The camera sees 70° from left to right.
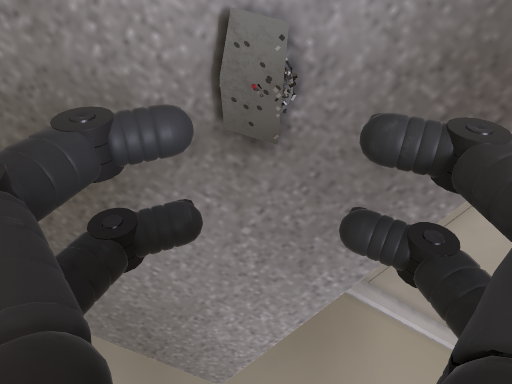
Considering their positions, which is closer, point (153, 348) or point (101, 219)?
point (101, 219)

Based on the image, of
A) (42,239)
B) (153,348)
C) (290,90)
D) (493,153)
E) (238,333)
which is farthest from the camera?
(153,348)

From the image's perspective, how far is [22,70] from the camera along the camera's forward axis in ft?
0.64

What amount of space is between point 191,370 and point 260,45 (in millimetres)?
315

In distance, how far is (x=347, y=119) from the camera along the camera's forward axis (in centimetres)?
20.0

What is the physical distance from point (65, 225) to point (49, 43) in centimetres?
12.5

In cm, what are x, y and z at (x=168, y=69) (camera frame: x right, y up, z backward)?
(-4.5, 6.3, -18.9)

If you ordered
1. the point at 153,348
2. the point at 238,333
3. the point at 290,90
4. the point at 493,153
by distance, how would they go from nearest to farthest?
the point at 493,153 → the point at 290,90 → the point at 238,333 → the point at 153,348

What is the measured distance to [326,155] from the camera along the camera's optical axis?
213 mm

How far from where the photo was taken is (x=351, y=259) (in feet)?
0.85

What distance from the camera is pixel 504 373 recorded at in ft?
0.14

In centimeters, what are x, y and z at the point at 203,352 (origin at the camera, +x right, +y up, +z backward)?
(-4.9, -14.9, -34.0)

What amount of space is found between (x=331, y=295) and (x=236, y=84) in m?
0.18

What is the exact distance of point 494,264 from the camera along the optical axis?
129.1cm

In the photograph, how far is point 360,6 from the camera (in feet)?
0.55

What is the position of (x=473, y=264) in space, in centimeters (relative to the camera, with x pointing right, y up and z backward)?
(6.4, -2.1, -10.8)

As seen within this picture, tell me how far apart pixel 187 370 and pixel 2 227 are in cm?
34.4

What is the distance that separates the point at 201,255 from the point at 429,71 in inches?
7.27

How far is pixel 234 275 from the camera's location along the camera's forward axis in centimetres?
27.7

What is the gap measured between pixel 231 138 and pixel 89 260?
0.12 metres

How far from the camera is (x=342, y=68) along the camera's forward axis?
18.4cm

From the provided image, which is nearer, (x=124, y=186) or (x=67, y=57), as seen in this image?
(x=67, y=57)

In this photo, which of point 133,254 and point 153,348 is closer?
point 133,254
